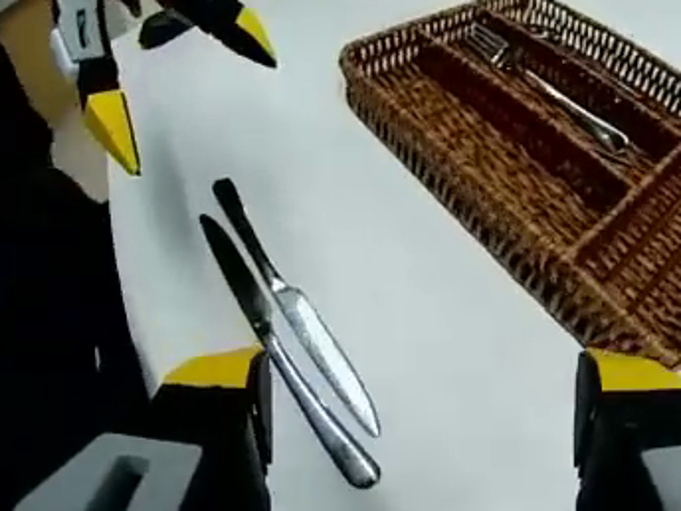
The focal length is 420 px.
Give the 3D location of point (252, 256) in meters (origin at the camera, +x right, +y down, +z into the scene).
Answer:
(-0.063, 0.002, 0.294)

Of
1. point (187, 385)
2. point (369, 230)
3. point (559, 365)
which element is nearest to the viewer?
point (187, 385)

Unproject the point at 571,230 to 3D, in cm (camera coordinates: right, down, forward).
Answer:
(15.8, -1.2, 25.8)

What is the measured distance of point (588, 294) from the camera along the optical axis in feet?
0.64

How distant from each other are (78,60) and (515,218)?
265mm

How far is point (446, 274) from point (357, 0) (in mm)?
415

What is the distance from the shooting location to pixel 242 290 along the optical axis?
0.924ft

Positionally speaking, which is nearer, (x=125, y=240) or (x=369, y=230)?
(x=369, y=230)

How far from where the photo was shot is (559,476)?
0.19 m

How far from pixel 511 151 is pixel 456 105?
2.82 inches

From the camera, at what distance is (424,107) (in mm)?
343

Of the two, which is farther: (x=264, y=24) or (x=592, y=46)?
(x=264, y=24)

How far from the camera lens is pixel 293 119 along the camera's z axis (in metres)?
0.37

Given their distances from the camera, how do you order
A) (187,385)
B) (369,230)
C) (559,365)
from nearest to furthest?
(187,385)
(559,365)
(369,230)

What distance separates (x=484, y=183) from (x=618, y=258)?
0.11 meters

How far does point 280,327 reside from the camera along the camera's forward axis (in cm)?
26.6

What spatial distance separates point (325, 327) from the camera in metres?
0.26

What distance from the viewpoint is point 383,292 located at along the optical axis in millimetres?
269

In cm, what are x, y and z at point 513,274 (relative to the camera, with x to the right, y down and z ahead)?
(11.0, 1.5, 25.3)

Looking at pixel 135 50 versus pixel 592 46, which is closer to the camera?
pixel 592 46

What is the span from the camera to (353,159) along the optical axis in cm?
33.2

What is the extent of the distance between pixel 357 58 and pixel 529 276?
0.789ft

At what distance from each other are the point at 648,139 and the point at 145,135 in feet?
1.56
